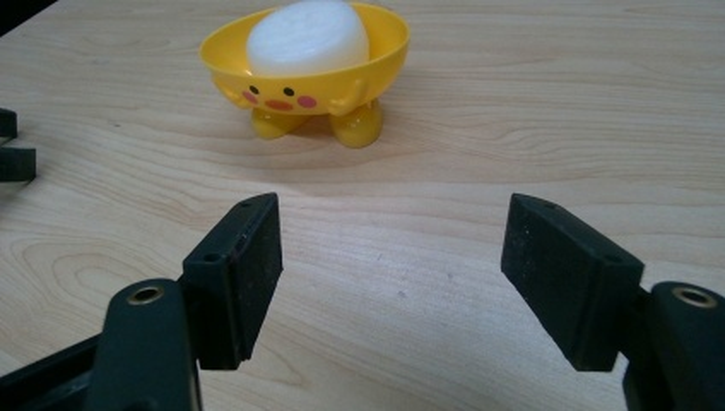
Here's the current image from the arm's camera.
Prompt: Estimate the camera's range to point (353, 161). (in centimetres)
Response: 21.7cm

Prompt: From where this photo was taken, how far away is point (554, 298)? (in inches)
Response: 3.2in

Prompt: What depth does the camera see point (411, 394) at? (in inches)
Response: 5.5in

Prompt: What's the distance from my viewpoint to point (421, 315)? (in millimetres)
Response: 156mm

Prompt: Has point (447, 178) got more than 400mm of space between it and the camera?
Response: no

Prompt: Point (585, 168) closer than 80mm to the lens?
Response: no

